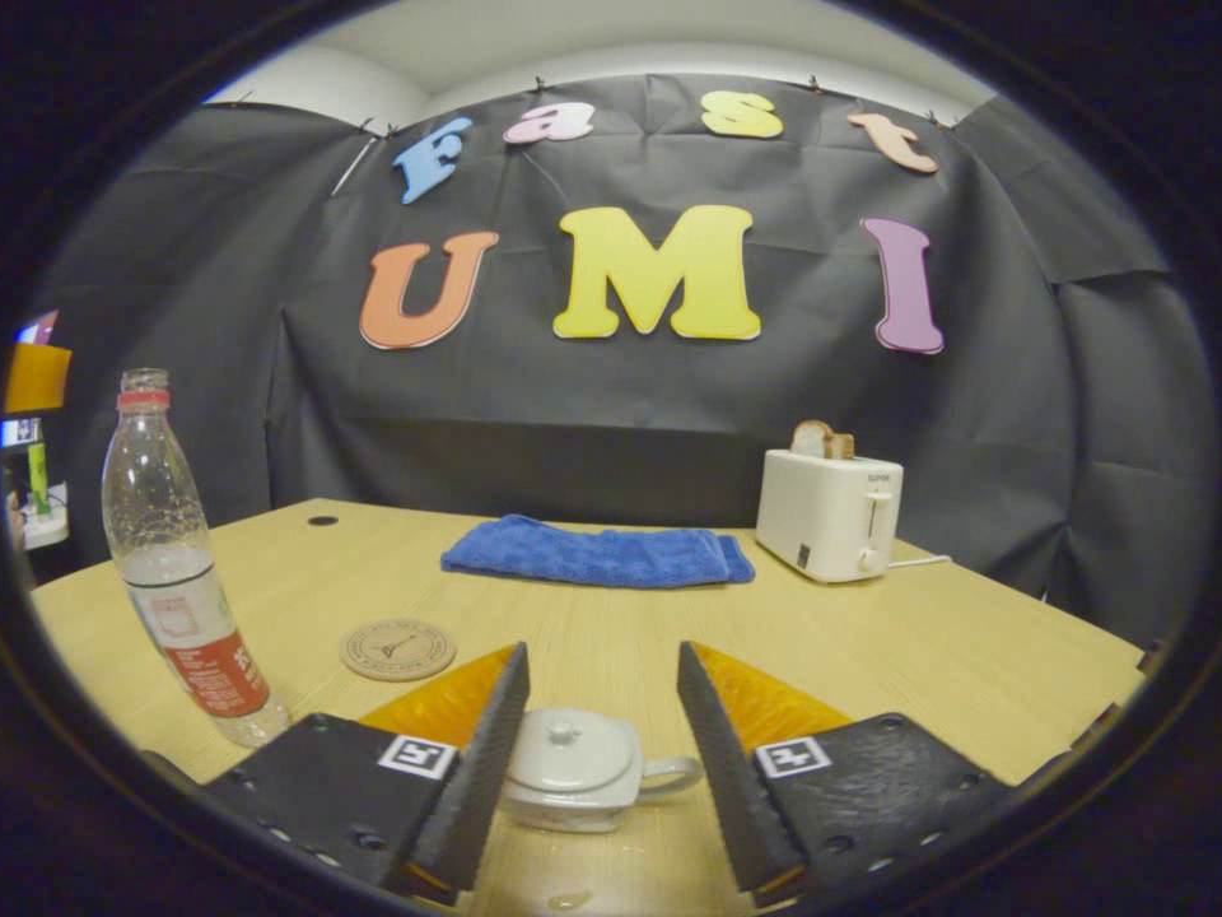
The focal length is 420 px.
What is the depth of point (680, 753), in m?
0.190
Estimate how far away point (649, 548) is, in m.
0.540
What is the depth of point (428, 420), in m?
0.800
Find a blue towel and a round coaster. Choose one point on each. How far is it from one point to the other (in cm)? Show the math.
Blue towel: pixel (516, 545), depth ~ 53.3 cm
Round coaster: pixel (396, 651), depth ~ 27.5 cm
Gap in the image plane ~ 8.1 cm
Depth gap = 53.3 - 27.5 = 25.8 cm
Total distance = sqrt(gap in the image plane**2 + depth gap**2) = sqrt(8.1**2 + 25.8**2) = 27.0 cm
